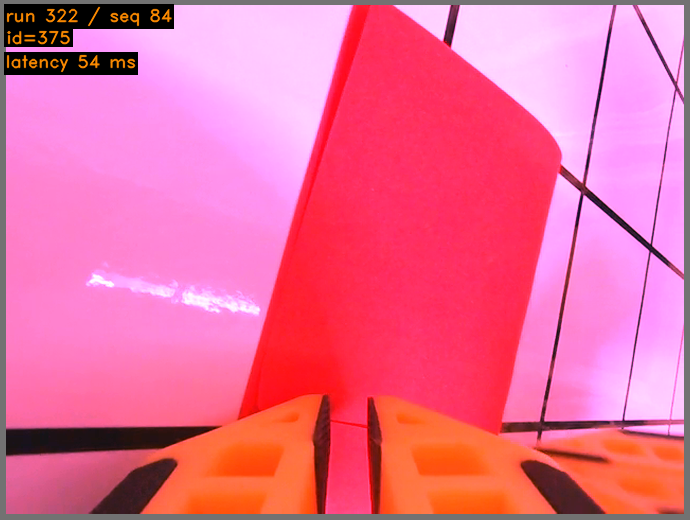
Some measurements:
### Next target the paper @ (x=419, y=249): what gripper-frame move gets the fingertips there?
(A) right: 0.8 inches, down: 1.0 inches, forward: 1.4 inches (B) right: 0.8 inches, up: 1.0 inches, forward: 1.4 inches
(B)

